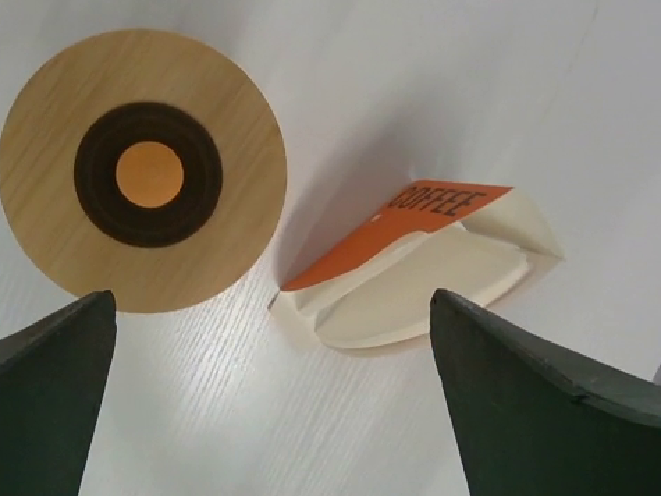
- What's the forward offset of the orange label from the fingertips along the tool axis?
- Along the tool axis, the orange label sits beyond the tool tip by 0.146 metres.
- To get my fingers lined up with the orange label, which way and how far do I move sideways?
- The sideways correction needed to align the end effector with the orange label is 0.095 metres to the right.
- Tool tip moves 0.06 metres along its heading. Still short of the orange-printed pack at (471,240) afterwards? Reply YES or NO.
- YES
